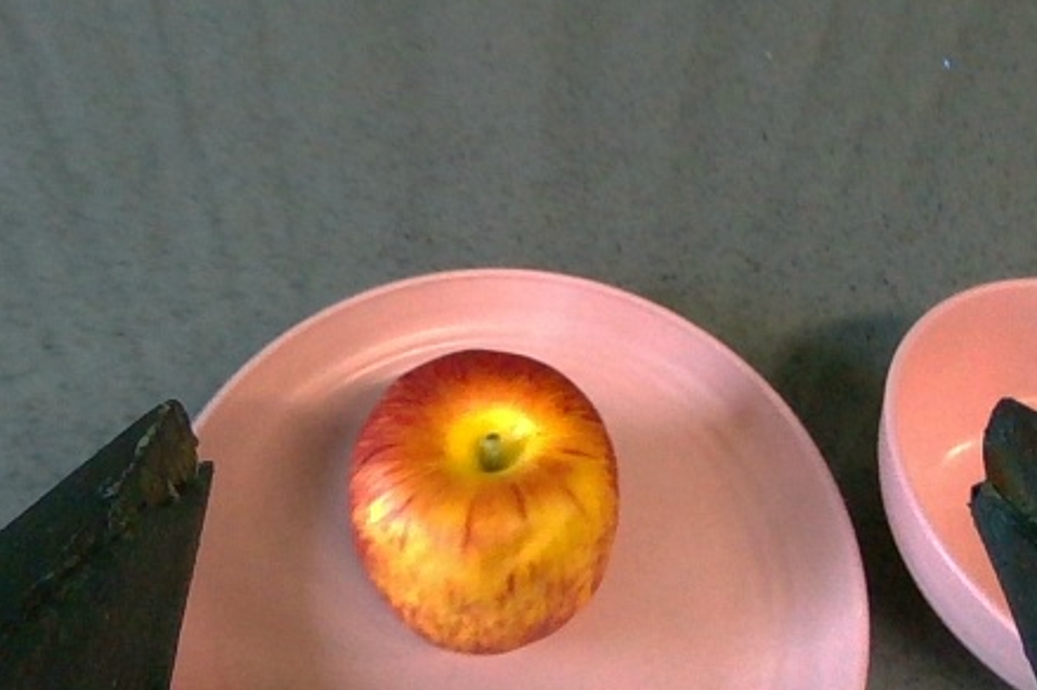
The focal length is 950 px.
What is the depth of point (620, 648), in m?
0.255
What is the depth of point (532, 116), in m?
0.429
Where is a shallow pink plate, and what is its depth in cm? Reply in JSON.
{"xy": [716, 651], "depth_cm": 25.5}
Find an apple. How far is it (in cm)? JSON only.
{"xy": [480, 480], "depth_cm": 22.2}
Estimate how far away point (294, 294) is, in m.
0.349
